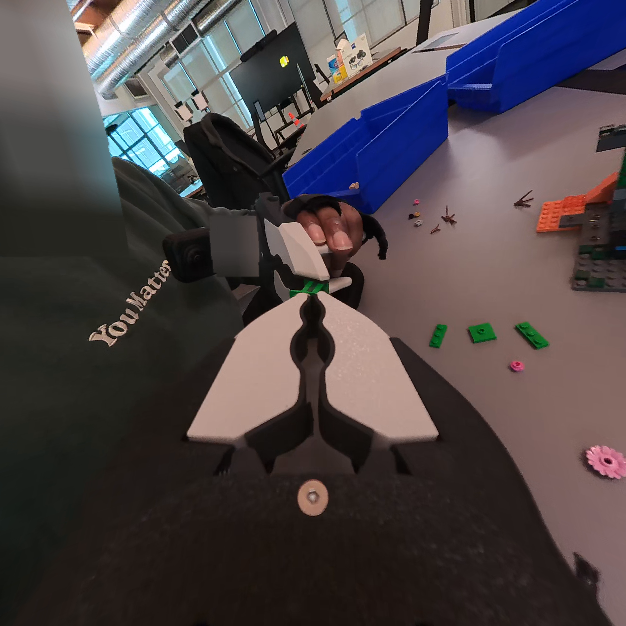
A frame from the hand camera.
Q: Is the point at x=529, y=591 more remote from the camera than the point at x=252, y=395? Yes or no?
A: no
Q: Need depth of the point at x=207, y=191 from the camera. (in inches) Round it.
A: 52
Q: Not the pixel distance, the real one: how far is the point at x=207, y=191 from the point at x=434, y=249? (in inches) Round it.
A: 52
